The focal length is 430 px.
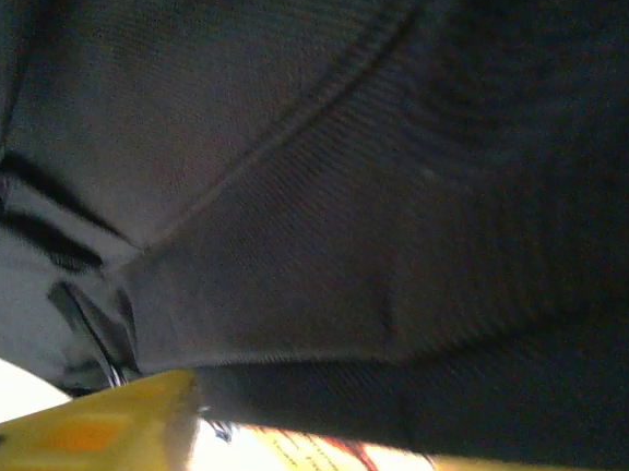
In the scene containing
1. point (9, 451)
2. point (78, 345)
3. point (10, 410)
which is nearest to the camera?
point (9, 451)

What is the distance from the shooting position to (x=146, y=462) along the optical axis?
6.4cm

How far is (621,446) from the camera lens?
62 mm

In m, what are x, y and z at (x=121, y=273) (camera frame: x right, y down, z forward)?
(-0.070, 0.014, 0.153)

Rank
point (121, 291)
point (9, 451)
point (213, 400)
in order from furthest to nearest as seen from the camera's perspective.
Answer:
point (121, 291)
point (213, 400)
point (9, 451)

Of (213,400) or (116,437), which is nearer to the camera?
(116,437)

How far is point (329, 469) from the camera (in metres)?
0.265

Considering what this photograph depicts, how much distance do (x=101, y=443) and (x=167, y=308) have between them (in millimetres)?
67

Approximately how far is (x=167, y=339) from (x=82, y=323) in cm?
7.2

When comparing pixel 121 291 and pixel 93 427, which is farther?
pixel 121 291

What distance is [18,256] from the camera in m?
0.173

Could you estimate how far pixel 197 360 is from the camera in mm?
130

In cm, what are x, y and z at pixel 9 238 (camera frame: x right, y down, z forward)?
(-12.0, 0.1, 16.5)

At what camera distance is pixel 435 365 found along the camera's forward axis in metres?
0.079

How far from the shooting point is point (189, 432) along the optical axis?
0.085 meters

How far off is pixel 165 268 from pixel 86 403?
6.5cm

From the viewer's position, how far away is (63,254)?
0.546ft

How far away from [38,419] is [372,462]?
197 mm

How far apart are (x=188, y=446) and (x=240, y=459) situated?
0.411 meters

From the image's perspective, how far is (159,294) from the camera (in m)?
0.139

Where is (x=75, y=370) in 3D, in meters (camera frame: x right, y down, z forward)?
(-0.119, 0.067, 0.211)

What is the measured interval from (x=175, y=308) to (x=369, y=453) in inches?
5.76

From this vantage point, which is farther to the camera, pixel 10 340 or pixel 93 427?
pixel 10 340
